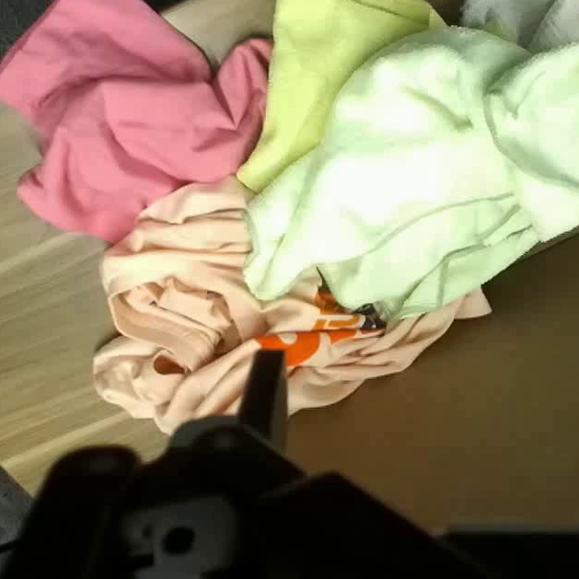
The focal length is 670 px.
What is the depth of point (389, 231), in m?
0.48
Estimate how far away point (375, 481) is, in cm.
49.0
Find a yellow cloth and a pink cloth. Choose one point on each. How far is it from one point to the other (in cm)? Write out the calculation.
Yellow cloth: at (337, 22), depth: about 45.1 cm
Pink cloth: at (149, 126), depth: about 44.1 cm
Offset in the image plane: about 14.2 cm
Depth offset = 45.1 - 44.1 = 1.0 cm
Straight-line distance = sqrt(offset in the image plane^2 + depth offset^2) = sqrt(14.2^2 + 1.0^2) = 14.2 cm
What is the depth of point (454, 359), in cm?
56.3
